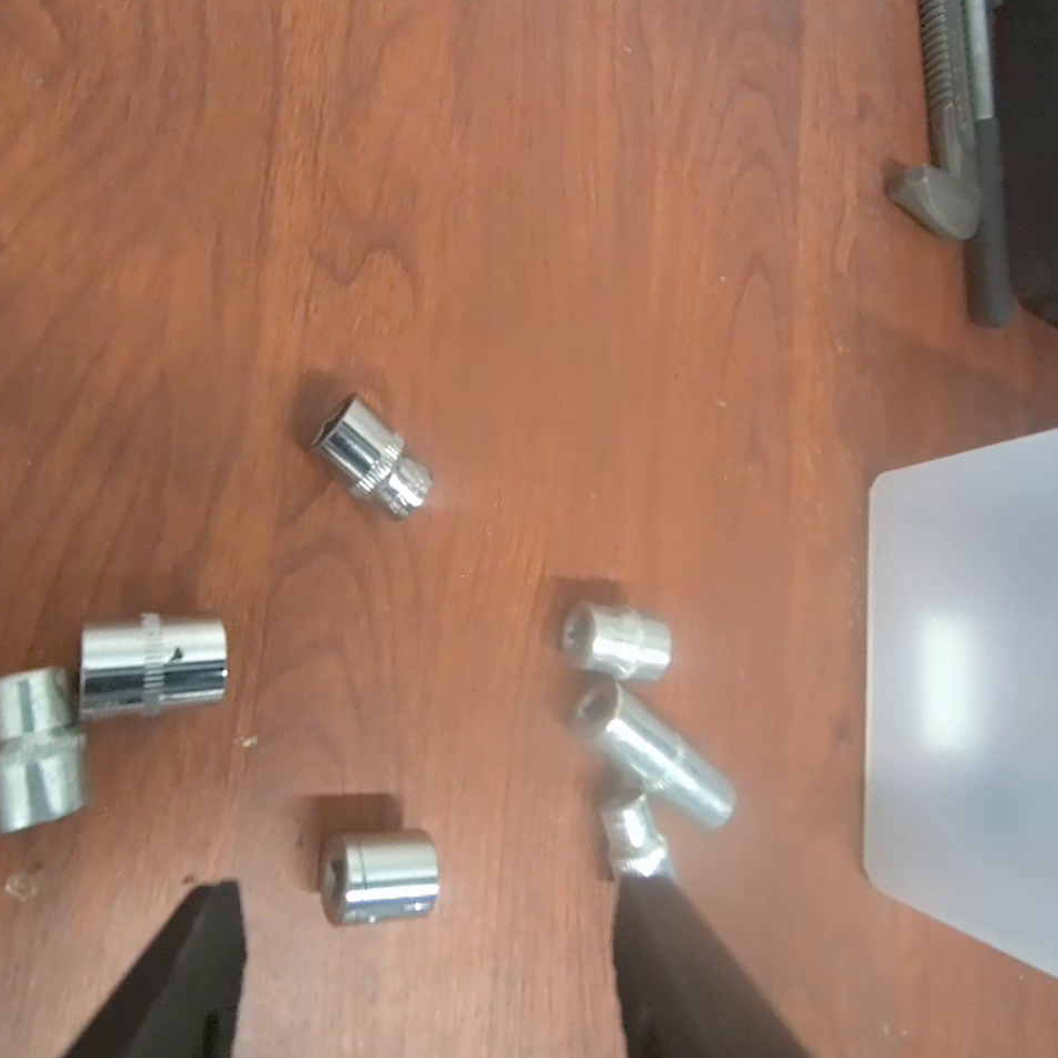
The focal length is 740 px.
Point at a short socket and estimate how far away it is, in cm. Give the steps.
Position in the image: (359, 446)
Endpoints: (328, 420), (421, 505)
Size in the image = √((421 - 328)² + (505 - 420)²) = 126 px
Actual size ≈ 2.8 cm
Depth = focal length · actual size / size in the image = 740 · 2.8 / 126 = 16.4 cm
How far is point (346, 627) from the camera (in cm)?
16.8
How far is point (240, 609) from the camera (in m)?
0.157
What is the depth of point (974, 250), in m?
0.310
